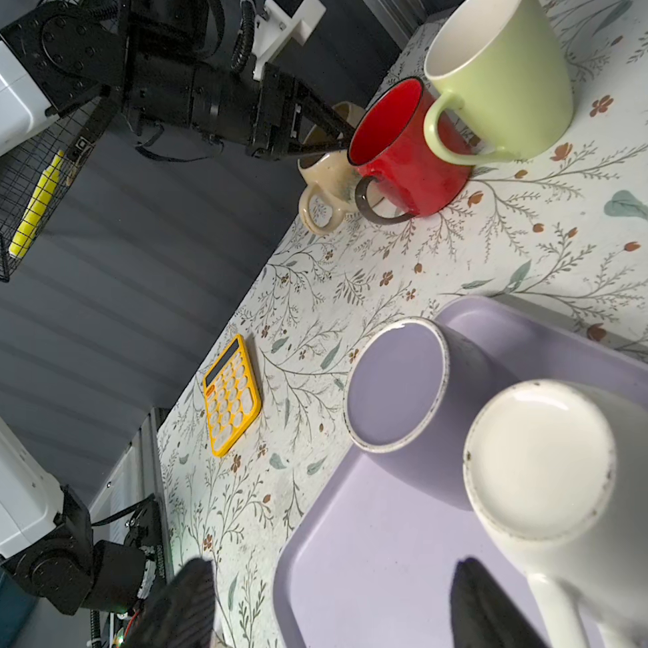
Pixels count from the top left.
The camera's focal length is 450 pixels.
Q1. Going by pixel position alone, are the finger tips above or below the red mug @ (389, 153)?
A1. below

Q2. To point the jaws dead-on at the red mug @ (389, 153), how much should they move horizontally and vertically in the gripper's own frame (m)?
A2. right: 0.052 m, up: 0.039 m

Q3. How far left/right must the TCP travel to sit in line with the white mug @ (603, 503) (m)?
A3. right: 0.080 m

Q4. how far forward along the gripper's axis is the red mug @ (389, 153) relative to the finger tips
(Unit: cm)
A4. 33.8 cm

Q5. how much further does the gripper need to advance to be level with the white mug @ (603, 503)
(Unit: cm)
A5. 3.2 cm

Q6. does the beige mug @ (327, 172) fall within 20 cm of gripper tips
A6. no

